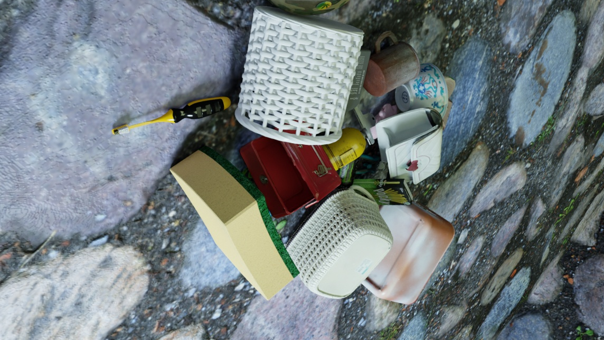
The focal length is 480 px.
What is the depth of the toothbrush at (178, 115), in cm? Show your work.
Edge pixels: (112, 130), (230, 101)
Actual size across the view: about 20.0 cm
Size in the image = sqrt((230 - 112)^2 + (130 - 101)^2) = 122 px
Depth = focal length * actual size / size in the image = 480 * 20.0 / 122 = 78.7 cm
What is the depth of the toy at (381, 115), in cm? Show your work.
Edge pixels: (396, 105), (371, 134)
Actual size across the view: about 9.1 cm
Size in the image = sqrt((396 - 371)^2 + (134 - 105)^2) = 38 px
Depth = focal length * actual size / size in the image = 480 * 9.1 / 38 = 114.9 cm
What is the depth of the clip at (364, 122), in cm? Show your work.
Edge pixels: (357, 105), (374, 142)
Actual size across the view: about 9.3 cm
Size in the image = sqrt((374 - 357)^2 + (142 - 105)^2) = 41 px
Depth = focal length * actual size / size in the image = 480 * 9.3 / 41 = 108.9 cm
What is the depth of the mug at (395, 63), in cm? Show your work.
Edge pixels: (385, 31), (385, 94)
Actual size across the view: about 13.3 cm
Size in the image = 94 - 31 = 63 px
Depth = focal length * actual size / size in the image = 480 * 13.3 / 63 = 101.3 cm
